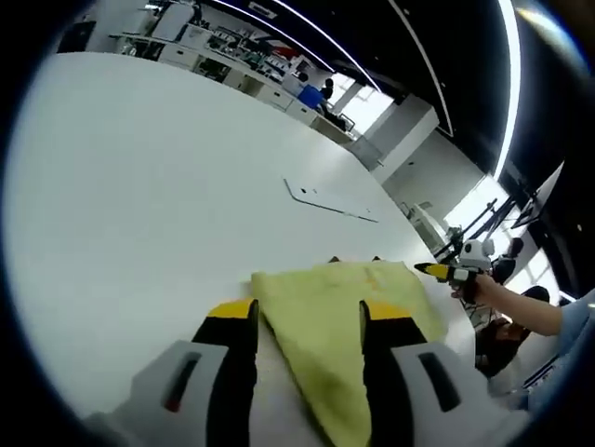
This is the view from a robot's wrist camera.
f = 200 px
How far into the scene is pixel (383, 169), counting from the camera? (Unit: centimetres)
401.9 cm
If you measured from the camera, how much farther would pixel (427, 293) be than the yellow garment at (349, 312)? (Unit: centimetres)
18.7 cm
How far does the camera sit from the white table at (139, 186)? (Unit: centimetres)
13.1 cm
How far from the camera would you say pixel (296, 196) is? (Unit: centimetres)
29.3 cm
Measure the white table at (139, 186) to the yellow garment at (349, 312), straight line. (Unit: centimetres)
23.8 cm
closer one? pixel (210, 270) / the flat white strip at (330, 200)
pixel (210, 270)
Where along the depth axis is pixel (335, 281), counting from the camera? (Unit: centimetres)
20.1 cm
